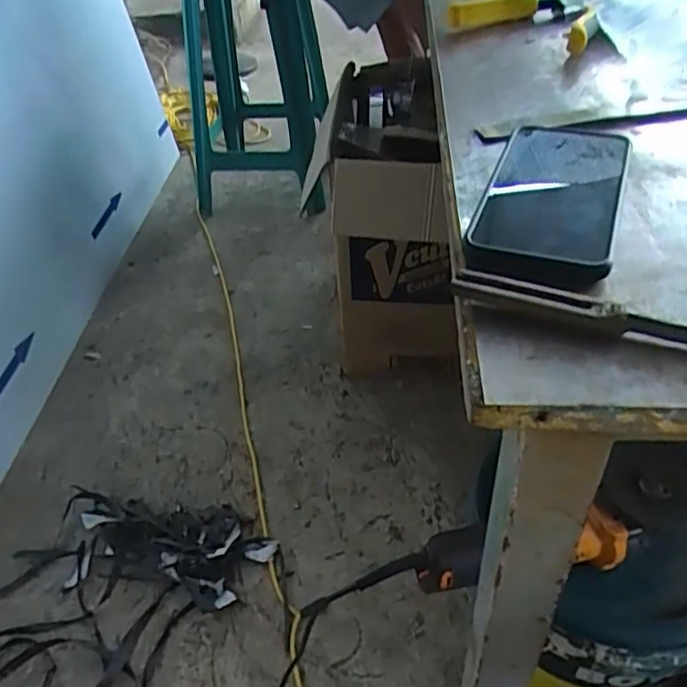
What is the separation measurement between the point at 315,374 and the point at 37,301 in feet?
1.893

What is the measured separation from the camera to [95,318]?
4.995 feet

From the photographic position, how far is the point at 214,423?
1292 millimetres

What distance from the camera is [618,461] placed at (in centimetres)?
66.8

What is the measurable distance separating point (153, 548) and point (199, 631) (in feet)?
0.522

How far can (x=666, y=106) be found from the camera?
513 millimetres

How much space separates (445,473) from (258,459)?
1.137 ft

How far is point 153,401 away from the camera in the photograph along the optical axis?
132.2cm

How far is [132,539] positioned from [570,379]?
37.98 inches

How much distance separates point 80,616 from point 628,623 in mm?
800

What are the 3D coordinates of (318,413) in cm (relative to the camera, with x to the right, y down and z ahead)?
(-4.9, 14.0, 130.7)

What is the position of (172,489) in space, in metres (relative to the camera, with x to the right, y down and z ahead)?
(-0.312, 0.267, 1.192)

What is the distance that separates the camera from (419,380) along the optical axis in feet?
4.365

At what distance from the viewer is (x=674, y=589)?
669mm

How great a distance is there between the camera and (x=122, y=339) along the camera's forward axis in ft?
4.891

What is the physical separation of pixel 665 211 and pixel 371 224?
715mm

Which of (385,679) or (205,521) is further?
(205,521)

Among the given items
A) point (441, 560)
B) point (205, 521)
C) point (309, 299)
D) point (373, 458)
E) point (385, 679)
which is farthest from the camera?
point (309, 299)

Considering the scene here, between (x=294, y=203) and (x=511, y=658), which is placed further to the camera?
(x=294, y=203)

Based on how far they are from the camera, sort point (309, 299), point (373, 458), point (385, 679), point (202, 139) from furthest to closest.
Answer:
point (202, 139)
point (309, 299)
point (373, 458)
point (385, 679)

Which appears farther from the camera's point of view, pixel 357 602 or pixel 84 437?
pixel 84 437

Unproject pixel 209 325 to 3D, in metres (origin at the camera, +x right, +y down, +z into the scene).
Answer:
(-0.315, -0.043, 1.538)

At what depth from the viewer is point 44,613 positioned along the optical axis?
1.026 meters
